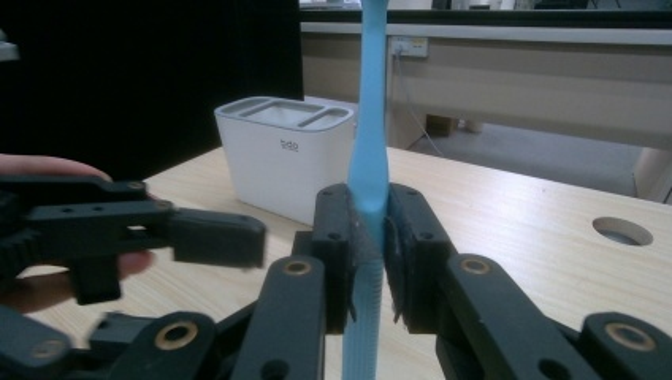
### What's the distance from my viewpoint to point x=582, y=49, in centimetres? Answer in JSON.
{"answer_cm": 123.1}

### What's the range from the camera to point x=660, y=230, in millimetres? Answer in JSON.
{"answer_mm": 346}

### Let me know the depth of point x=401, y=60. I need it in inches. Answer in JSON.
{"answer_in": 63.1}

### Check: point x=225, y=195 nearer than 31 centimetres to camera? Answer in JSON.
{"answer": false}

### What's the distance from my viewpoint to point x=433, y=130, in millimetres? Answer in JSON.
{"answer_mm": 2312}

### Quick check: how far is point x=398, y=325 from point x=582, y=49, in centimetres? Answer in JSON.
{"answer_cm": 142.3}

